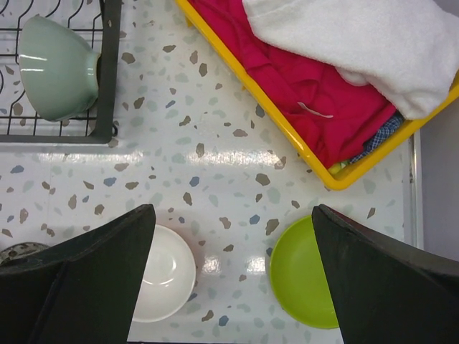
Q: If the white cloth at (397, 46) were pushed to the right in the image, would it end up nearer the photo's centre?
A: No
Q: Should the camera swing right or left to bring the yellow tray at (340, 180) toward the centre of the view?
A: Right
